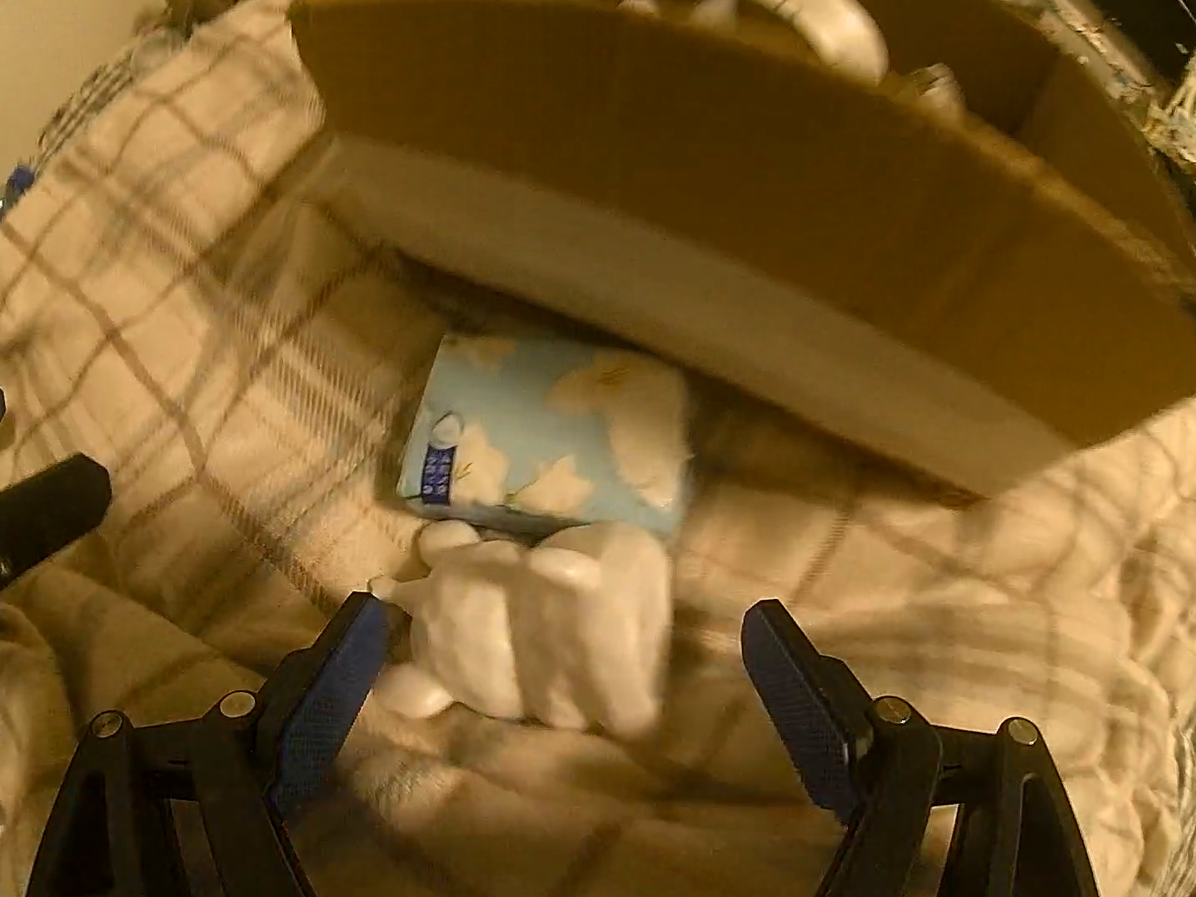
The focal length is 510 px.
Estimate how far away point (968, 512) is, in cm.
12.6
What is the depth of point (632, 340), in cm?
13.5
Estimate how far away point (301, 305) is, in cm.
16.2
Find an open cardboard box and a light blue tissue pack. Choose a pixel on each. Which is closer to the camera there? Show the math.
Open cardboard box: at (734, 178), depth ≈ 7.2 cm
Light blue tissue pack: at (542, 436), depth ≈ 12.9 cm
Comparison: 7.2 < 12.9
Closer to the camera: open cardboard box
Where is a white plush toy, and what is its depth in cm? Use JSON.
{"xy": [551, 636], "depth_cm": 10.1}
